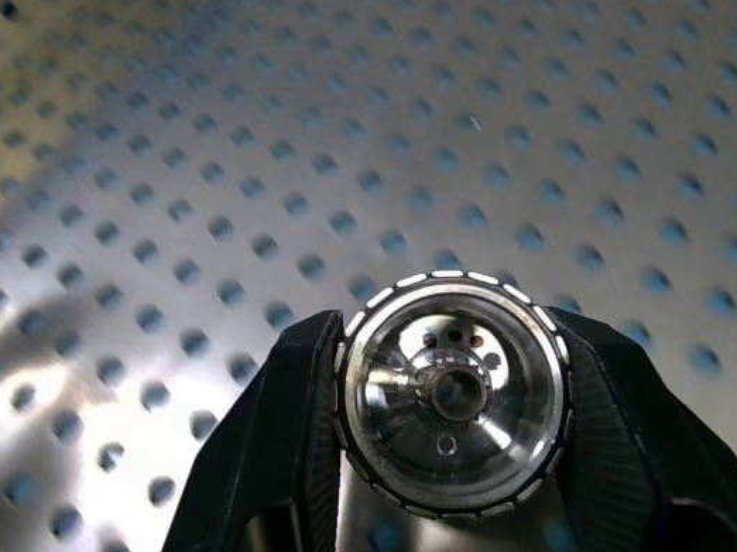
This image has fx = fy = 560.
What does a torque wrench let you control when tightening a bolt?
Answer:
How much torque is applied
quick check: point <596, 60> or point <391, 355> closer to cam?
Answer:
point <391, 355>
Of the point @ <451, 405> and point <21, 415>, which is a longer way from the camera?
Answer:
point <21, 415>
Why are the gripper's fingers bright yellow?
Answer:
They aren't yellow; the gripper's fingers are black.
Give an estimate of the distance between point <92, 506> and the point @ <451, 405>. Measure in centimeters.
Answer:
9.1 centimeters
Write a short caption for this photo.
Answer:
Gripper holding a part over perforated metal
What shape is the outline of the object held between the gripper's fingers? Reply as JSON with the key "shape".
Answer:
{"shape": "circle"}
